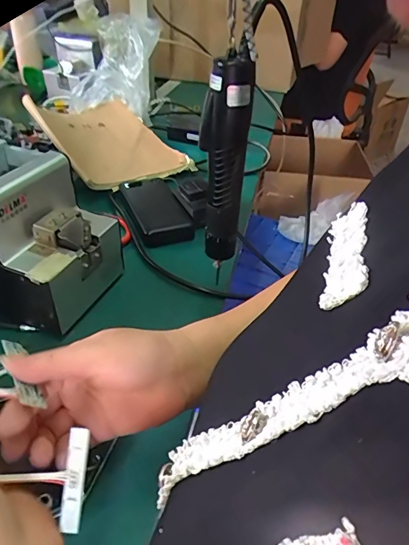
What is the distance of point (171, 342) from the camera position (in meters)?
0.299

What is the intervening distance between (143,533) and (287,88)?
49.66 inches

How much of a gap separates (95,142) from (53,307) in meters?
0.570

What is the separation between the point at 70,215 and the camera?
1.456 feet

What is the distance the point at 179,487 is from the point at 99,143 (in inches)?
32.01

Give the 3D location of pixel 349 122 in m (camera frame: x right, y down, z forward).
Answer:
(0.715, -0.739, 2.080)

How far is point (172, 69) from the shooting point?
1358 millimetres

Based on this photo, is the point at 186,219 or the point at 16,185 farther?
the point at 186,219

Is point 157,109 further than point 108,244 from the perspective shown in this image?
Yes

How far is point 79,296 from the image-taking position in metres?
0.449

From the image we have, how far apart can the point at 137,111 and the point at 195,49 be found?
680 mm

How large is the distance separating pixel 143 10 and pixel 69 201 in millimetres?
764

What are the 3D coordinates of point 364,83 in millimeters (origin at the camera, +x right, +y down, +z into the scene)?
(807, -957, 2128)

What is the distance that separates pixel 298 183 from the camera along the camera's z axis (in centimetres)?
168.2

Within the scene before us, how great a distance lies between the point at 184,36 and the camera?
4.591ft

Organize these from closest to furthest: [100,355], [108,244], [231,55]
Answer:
1. [100,355]
2. [231,55]
3. [108,244]

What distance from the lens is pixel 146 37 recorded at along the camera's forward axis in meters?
1.006

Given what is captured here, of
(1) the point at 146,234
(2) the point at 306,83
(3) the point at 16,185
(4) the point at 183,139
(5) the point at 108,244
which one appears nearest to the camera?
(3) the point at 16,185

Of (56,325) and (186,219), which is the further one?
(186,219)

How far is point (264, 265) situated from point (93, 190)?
2.262ft

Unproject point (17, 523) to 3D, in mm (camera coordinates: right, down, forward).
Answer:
(-95, 127, 213)

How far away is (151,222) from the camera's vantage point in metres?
0.580

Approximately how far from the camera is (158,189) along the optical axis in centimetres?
65.9
